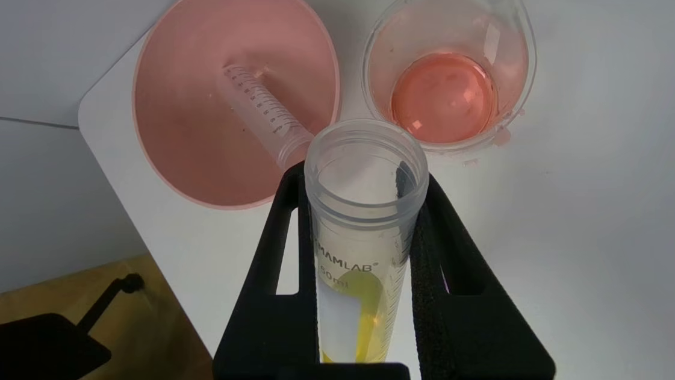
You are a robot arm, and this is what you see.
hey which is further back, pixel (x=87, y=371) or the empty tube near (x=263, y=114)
Pixel (x=87, y=371).
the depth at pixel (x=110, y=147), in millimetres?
~368 millimetres.
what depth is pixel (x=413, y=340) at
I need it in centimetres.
~30.5 centimetres.
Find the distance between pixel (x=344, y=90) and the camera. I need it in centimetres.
~31.2 centimetres.
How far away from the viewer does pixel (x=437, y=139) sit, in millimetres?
~292 millimetres.
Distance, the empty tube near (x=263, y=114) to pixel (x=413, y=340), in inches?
~8.1 inches.
